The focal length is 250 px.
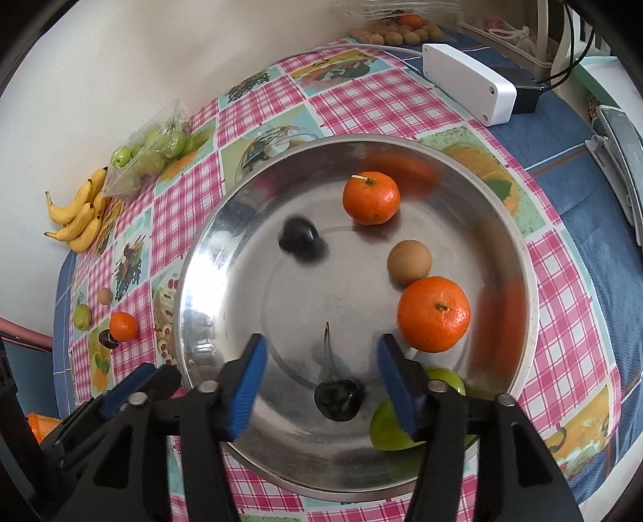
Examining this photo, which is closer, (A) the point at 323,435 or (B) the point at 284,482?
(B) the point at 284,482

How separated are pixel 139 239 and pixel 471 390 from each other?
383mm

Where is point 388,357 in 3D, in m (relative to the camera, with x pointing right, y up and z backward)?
(0.029, -0.034, -0.097)

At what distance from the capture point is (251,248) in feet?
0.613

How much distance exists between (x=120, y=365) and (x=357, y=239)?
0.313 m

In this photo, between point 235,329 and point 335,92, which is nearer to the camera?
point 235,329

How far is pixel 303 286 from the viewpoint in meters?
0.167

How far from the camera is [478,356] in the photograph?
0.367 feet

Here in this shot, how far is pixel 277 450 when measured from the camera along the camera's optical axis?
123 millimetres

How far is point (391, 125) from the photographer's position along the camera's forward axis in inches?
7.26

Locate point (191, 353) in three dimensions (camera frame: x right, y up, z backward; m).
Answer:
(-0.091, -0.055, -0.151)

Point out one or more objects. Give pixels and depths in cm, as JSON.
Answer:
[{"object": "cherry", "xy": [338, 398], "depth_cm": 12.0}, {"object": "metal plate", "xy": [523, 257], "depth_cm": 9.5}]

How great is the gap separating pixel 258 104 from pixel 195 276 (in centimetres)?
24.4

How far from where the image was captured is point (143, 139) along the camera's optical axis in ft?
1.031

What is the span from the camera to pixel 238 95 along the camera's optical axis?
0.298 m

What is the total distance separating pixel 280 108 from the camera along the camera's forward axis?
0.239m

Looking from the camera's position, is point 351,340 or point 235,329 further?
point 235,329

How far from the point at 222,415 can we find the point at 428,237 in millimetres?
146
